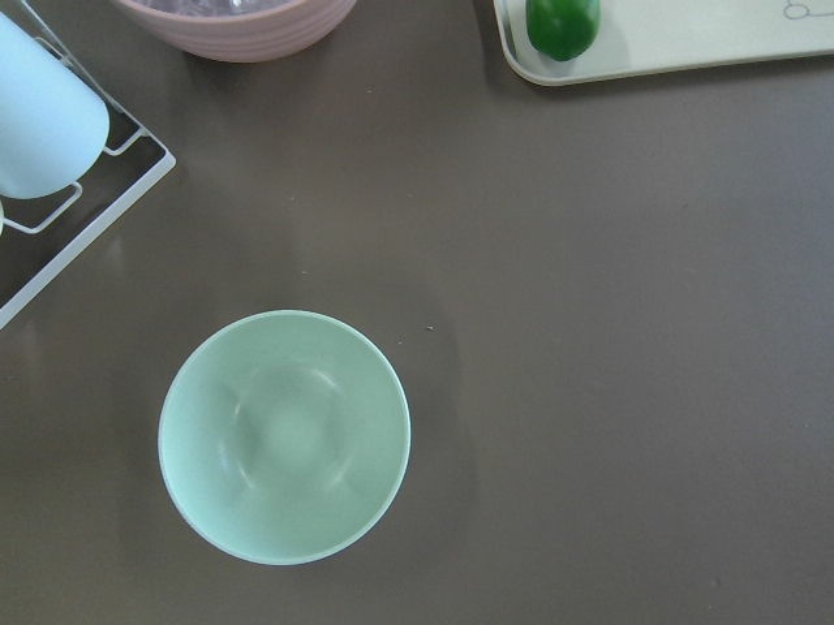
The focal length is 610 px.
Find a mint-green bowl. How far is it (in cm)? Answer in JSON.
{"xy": [283, 435], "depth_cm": 37.8}
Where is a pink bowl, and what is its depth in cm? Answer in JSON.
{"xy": [235, 20], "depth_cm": 33.0}
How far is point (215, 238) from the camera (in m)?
0.404
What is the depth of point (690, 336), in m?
0.400
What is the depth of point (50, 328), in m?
0.388
